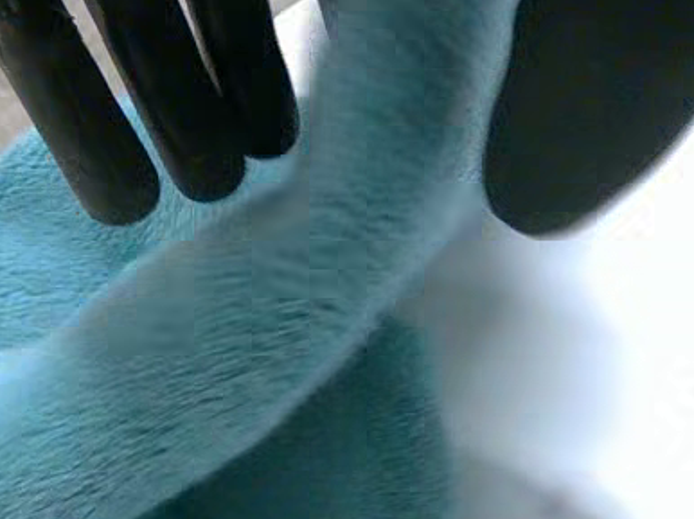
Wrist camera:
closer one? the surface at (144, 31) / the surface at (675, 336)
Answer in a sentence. In this photo, of the surface at (144, 31) and the surface at (675, 336), the one closer to the camera is the surface at (144, 31).
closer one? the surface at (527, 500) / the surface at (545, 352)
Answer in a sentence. In this photo, of the surface at (527, 500) and the surface at (545, 352), the one closer to the camera is the surface at (527, 500).
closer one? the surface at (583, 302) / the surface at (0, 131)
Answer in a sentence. In this photo, of the surface at (583, 302) and the surface at (0, 131), the one closer to the camera is the surface at (583, 302).
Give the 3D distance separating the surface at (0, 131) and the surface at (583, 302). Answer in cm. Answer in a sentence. The straight-line distance between the surface at (0, 131) and the surface at (583, 302) is 62.8 cm.
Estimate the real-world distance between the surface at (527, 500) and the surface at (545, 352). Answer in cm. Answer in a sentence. Going straight from the surface at (527, 500) to the surface at (545, 352) covers 5.0 cm.
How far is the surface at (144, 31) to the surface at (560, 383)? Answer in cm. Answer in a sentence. The direct distance between the surface at (144, 31) and the surface at (560, 383) works out to 15.9 cm.
